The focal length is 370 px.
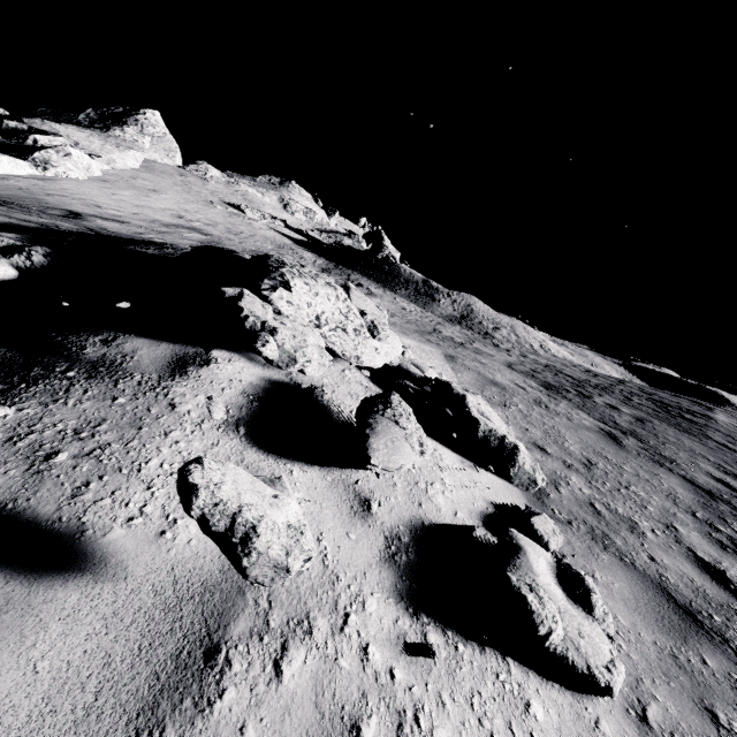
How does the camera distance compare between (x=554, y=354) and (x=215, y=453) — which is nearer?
(x=215, y=453)

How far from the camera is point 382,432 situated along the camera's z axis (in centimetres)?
310

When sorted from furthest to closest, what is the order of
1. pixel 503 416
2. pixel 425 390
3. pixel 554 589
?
pixel 503 416 → pixel 425 390 → pixel 554 589

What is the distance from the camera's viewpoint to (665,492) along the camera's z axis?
18.5ft

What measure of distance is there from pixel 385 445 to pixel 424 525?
68 centimetres

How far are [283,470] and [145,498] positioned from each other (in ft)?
2.97

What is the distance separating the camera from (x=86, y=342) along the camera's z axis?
3.27m

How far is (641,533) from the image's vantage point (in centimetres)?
428

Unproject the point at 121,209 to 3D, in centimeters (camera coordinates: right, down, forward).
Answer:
(-1393, -899, 2078)

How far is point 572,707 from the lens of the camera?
211cm

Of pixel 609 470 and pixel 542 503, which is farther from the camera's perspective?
pixel 609 470

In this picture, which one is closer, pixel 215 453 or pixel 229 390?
pixel 215 453

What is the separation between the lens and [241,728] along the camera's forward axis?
1.44 m

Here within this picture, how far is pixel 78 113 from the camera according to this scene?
4209cm

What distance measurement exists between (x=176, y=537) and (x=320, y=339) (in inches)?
80.8

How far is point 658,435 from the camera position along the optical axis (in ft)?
29.5

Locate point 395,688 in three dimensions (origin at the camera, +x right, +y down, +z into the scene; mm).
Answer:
(132, 1562, 1801)

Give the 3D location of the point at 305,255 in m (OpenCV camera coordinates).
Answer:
(-5.72, -10.33, 33.56)

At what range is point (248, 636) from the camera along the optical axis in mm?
1721

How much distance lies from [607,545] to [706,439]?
9.04 m

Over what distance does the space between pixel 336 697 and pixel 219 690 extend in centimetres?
52

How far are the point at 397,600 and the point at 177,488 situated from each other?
1.47 meters

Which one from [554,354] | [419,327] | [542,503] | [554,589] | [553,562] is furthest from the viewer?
[554,354]
